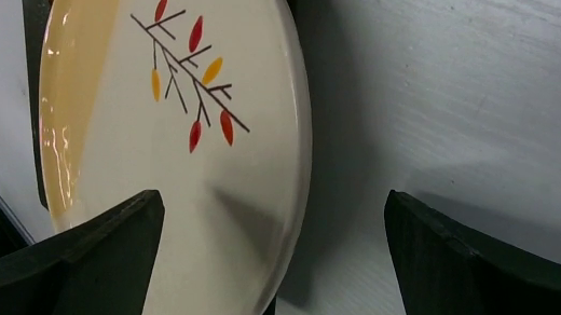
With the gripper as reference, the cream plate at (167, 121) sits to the left.
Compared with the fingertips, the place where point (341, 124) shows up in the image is higher.
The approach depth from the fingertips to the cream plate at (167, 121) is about 4.7 cm.
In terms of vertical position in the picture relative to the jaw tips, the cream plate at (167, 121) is further up.
